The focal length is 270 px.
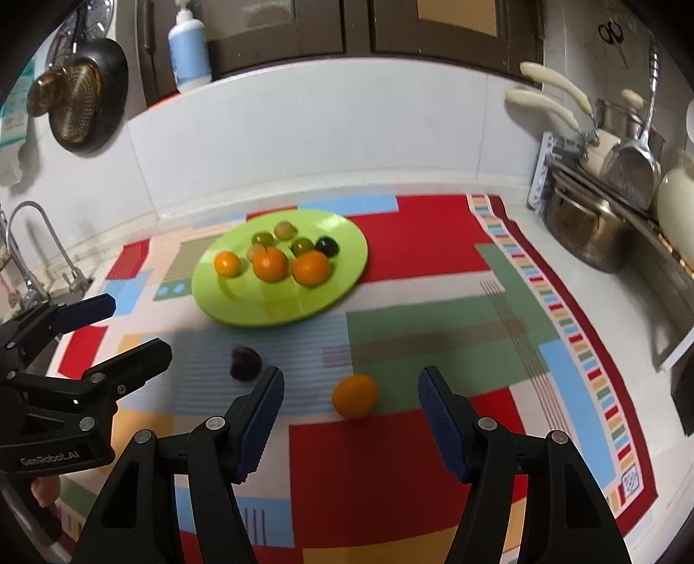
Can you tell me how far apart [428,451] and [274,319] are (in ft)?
0.56

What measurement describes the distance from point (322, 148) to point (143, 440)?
39.9 centimetres

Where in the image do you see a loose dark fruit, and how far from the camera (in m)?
(245, 362), 0.201 m

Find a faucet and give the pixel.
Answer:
[55, 235]

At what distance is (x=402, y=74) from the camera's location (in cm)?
27.3

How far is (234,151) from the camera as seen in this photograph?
0.33m

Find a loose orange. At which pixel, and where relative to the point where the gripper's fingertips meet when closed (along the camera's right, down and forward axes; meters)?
[355, 395], offset (0.002, 0.030, 0.047)

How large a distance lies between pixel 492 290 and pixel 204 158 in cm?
44.4

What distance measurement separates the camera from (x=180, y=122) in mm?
275

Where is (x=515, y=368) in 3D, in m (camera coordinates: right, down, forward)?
(0.149, 0.064, 0.204)

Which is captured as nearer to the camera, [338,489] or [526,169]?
[338,489]

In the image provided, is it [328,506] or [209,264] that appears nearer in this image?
[328,506]

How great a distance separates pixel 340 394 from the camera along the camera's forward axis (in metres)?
0.18

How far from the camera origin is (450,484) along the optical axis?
145 mm

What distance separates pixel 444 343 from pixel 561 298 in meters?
0.18

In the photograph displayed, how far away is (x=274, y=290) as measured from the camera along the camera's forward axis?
11.17 inches

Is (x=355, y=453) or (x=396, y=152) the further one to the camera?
(x=396, y=152)

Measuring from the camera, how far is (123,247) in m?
0.38

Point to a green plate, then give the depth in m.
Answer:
(226, 313), 0.248 m

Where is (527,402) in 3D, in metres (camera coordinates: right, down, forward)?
(0.151, 0.089, 0.179)

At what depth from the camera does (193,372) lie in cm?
21.7
